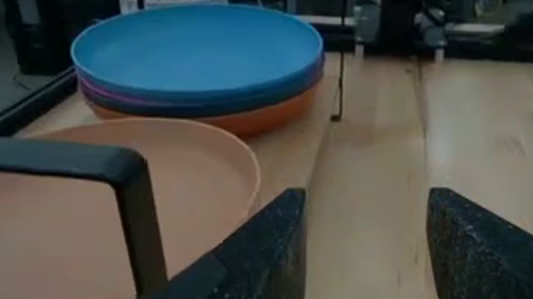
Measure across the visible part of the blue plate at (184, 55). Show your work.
Actual size ≈ 19.1 cm
Edges: (74, 60), (322, 48)
Size in the image = √((322 - 74)² + (60 - 48)²) = 248 px
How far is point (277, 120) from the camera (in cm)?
38.1
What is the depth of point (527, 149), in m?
0.471
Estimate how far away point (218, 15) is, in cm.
49.0
